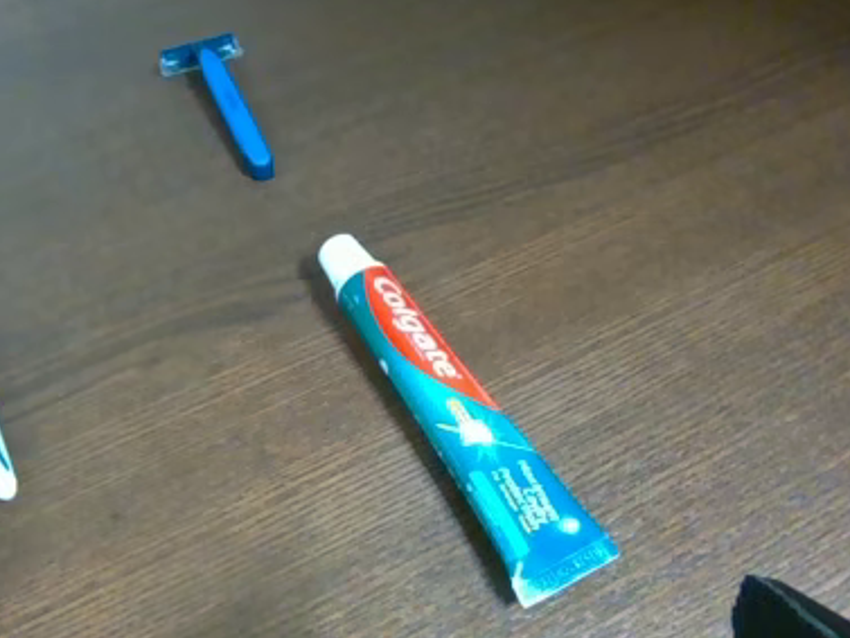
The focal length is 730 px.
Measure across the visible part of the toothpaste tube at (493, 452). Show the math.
Real size ≈ 12.4 cm
Edges: (378, 262), (572, 582)
Size in the image = √((572 − 378)² + (582 − 262)²) = 374 px
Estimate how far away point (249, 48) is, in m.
0.399
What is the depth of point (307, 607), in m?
0.210
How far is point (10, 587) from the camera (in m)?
0.219
